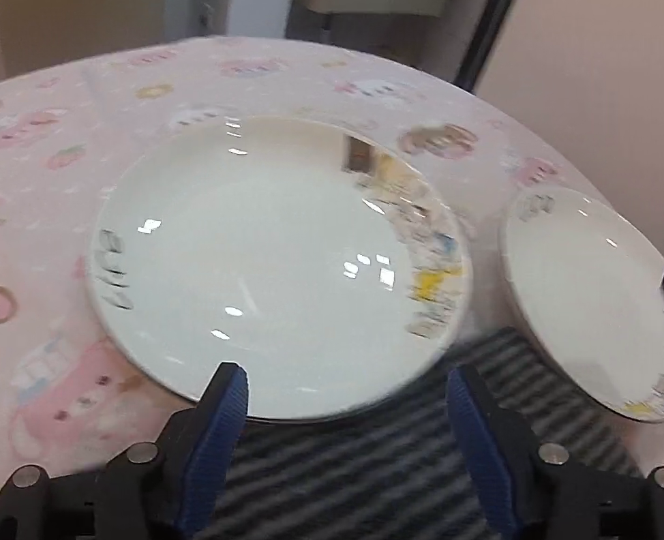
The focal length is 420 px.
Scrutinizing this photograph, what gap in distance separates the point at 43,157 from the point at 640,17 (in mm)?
630

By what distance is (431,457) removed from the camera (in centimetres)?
15.1

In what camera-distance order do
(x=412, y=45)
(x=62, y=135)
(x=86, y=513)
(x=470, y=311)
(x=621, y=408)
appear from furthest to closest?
(x=412, y=45) → (x=62, y=135) → (x=470, y=311) → (x=621, y=408) → (x=86, y=513)

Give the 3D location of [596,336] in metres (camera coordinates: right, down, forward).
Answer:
(0.185, 0.048, 0.251)

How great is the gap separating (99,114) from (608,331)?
1.461 feet

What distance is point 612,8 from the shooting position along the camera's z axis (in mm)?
352

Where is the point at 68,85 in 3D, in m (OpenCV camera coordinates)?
(-0.265, -0.182, 0.330)

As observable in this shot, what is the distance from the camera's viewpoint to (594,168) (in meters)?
0.470

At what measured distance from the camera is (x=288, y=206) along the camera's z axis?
26.6cm

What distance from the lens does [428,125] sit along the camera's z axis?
38.3 centimetres

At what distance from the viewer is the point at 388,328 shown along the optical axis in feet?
0.700

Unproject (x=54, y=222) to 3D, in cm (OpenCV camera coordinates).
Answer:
(-18.4, -3.0, 23.3)

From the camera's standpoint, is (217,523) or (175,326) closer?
(217,523)

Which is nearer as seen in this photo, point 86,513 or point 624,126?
point 86,513

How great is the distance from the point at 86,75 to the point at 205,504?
0.433 meters

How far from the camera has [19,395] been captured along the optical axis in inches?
6.44

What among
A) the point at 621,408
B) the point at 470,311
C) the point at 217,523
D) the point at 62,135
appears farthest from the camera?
the point at 62,135

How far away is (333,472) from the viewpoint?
0.147 meters

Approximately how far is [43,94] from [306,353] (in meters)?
0.365

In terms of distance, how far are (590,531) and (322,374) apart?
15.2cm

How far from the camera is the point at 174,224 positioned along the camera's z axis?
0.237 metres

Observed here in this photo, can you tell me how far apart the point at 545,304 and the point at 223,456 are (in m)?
0.249
